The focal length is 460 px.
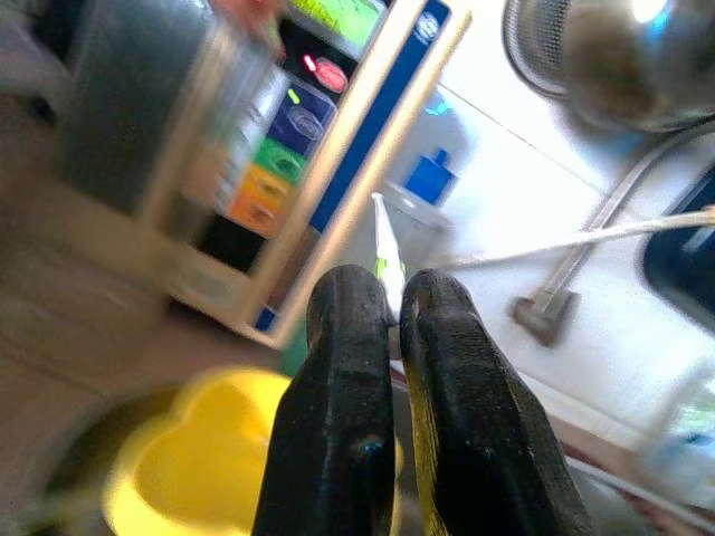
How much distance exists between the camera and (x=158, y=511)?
14.9 centimetres

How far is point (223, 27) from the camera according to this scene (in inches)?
8.62

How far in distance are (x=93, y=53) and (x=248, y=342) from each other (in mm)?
215

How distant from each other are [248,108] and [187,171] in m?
0.054

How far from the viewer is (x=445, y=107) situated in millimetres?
471

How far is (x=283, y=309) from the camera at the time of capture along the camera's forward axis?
33.0cm

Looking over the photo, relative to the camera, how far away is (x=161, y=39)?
211 millimetres

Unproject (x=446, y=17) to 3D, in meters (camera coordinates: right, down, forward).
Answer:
(0.051, -0.153, 0.275)

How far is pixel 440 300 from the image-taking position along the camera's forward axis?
0.084m

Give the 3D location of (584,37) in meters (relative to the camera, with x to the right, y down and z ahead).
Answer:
(0.194, -0.201, 0.393)

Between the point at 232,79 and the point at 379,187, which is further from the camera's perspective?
the point at 379,187

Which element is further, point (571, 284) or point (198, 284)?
point (571, 284)

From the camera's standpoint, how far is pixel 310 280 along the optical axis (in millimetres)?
324

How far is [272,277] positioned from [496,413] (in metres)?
0.271

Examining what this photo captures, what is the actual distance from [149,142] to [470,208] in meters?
0.353

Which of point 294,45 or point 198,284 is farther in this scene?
point 198,284

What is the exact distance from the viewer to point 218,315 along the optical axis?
0.326 metres
